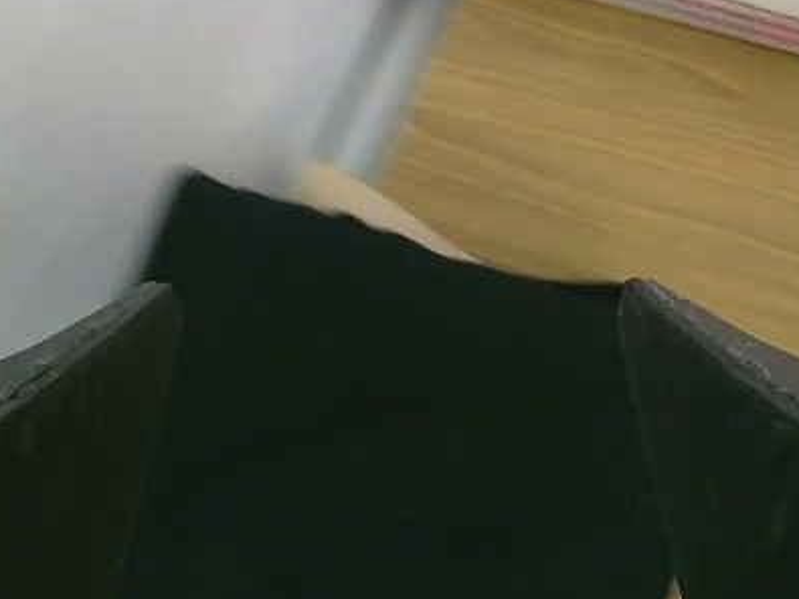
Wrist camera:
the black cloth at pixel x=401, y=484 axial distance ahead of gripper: 3 centimetres
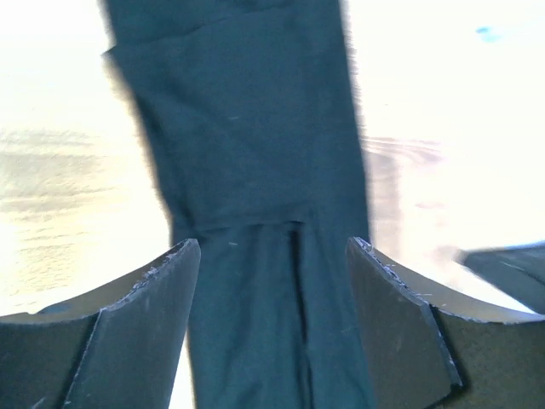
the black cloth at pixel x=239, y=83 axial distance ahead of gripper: 20 centimetres
